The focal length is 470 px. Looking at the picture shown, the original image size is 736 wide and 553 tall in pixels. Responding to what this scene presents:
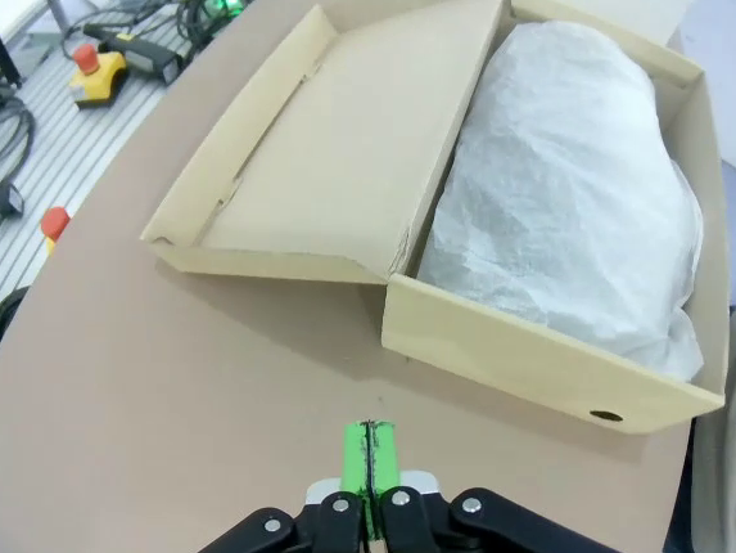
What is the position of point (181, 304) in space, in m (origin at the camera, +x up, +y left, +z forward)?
(-0.022, 0.151, 0.358)

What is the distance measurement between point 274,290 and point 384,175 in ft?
0.447

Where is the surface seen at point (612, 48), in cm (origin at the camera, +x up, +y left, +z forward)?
(20.9, -22.0, 34.9)

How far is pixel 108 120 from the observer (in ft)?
2.079

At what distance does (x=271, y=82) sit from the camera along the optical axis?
0.434 metres

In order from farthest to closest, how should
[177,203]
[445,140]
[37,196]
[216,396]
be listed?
[37,196] → [177,203] → [216,396] → [445,140]

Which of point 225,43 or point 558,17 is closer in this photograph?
point 558,17

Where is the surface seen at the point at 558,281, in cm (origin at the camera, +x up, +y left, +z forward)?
(-0.2, -11.4, 26.4)

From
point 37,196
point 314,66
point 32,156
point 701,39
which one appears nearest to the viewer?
point 314,66

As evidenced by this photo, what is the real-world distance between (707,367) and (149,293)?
416mm

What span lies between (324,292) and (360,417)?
0.330ft

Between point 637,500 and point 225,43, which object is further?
point 225,43

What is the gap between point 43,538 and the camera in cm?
26.7

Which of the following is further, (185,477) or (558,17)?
(558,17)

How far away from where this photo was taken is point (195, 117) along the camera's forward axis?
450 millimetres

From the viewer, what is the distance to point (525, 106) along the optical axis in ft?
1.118

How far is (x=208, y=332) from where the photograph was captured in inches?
13.68

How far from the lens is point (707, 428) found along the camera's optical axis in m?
0.400

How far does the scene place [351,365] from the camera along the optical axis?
0.338 m

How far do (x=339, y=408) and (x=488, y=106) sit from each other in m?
0.263

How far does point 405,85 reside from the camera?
1.124 ft

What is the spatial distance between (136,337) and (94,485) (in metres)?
0.125

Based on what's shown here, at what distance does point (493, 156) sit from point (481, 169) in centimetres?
1.4
